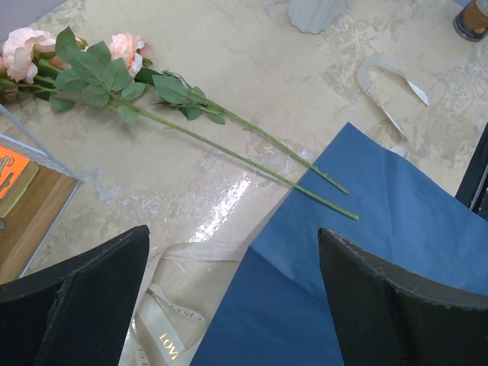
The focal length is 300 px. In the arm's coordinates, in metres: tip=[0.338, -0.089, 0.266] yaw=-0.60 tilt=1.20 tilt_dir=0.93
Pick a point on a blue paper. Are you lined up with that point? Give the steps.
Blue paper: pixel (271, 320)
Spot straight below the gripper: (218, 271)
Gap right in the picture ≈ 0.045 m
Gap up in the picture ≈ -0.050 m
Picture right, in the arm's axes = (cos(yaw), sin(yaw)) = (cos(-0.60), sin(-0.60)) = (0.825, -0.565)
Picture up, in the arm's axes = (-sin(yaw), cos(yaw)) = (0.565, 0.825)
Move = gap right × picture right + gap up × picture up = 0.045 × (0.825, -0.565) + (-0.050) × (0.565, 0.825) = (0.009, -0.067) m
Goal = tip + move = (0.338, -0.089) + (0.009, -0.067) = (0.347, -0.156) m
Distance to move = √(0.009² + (-0.067)²) = 0.068 m
Lined up (within 0.02 m)? 0.068 ≥ 0.02, so no
